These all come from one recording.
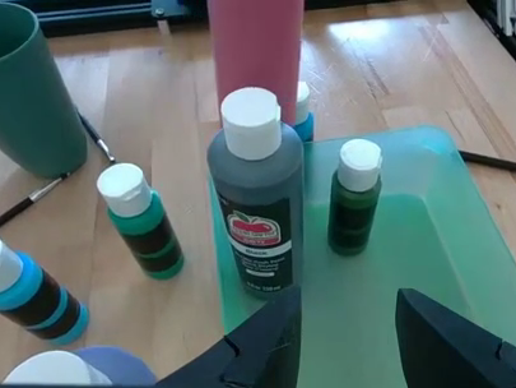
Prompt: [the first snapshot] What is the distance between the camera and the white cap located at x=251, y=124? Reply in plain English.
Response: The estimated depth of the white cap located at x=251, y=124 from the camera is 0.180m.

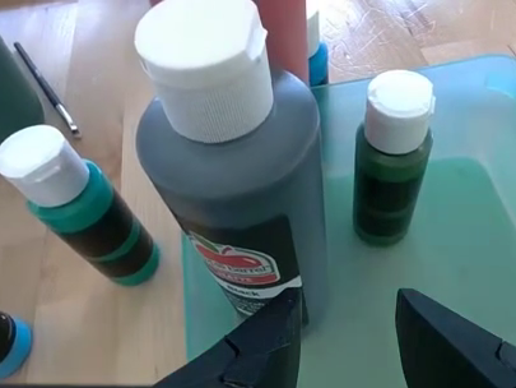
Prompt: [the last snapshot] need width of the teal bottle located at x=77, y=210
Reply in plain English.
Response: The teal bottle located at x=77, y=210 is roughly 0.033m across.

